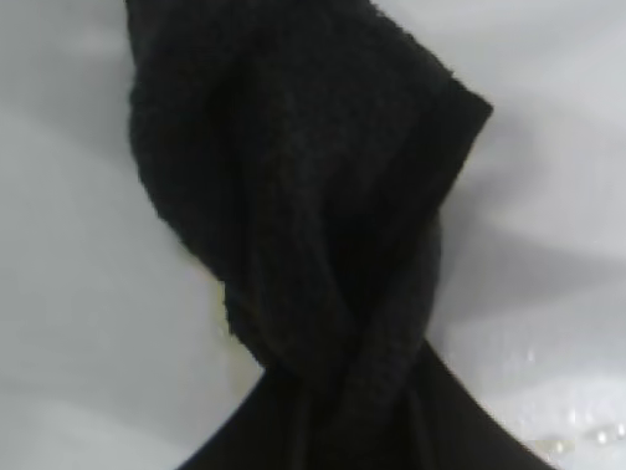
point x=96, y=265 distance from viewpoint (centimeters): 13.7
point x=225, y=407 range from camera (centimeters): 13.8
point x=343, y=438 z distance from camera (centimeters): 9.1
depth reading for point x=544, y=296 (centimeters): 12.9
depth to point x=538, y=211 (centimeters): 12.7
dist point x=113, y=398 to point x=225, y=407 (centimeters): 2.4
